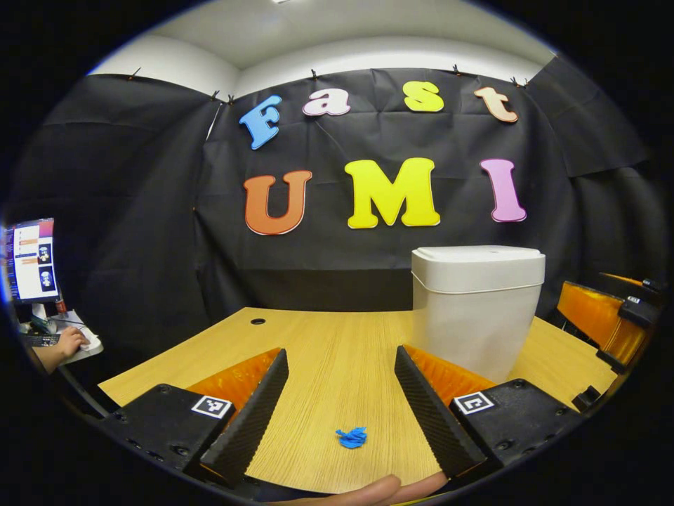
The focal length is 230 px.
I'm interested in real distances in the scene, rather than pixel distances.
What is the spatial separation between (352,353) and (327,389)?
0.143 meters

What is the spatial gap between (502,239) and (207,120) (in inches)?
58.27

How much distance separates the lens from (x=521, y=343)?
224mm

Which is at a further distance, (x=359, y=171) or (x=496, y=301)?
(x=359, y=171)

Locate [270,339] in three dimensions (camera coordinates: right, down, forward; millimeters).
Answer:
(-179, 261, 540)

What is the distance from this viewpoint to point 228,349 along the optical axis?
466 mm

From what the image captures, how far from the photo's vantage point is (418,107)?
2.378ft

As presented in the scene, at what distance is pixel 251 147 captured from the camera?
0.851 metres

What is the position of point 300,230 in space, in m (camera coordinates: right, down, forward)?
(-0.133, -0.093, 0.796)

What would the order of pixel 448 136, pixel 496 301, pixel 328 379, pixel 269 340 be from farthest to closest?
pixel 448 136
pixel 269 340
pixel 328 379
pixel 496 301

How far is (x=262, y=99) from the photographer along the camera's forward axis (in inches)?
34.26

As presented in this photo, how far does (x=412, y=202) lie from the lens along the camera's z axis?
2.402 feet

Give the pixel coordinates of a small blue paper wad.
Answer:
(352,438)

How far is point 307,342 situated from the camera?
0.527m

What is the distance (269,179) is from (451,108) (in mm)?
874

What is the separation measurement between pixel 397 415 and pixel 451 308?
21.4cm

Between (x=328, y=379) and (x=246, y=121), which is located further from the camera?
(x=246, y=121)

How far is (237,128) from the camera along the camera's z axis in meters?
0.880
